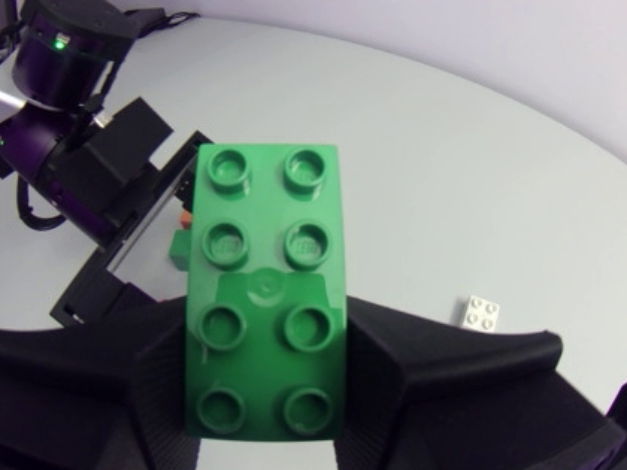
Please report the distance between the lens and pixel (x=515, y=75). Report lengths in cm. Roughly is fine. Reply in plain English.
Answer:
About 47 centimetres.
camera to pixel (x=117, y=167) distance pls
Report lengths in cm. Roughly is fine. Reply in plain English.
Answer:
Depth: 12 centimetres.
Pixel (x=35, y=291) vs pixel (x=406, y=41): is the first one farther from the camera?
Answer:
No
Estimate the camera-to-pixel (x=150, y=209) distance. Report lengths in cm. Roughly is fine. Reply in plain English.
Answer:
The depth is 19 centimetres.
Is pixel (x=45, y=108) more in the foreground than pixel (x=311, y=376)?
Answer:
No
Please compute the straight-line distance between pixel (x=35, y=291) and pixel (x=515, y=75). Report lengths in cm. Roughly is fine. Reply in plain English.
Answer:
Close to 80 centimetres.
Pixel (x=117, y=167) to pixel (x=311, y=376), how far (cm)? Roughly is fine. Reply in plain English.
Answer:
Just about 11 centimetres.
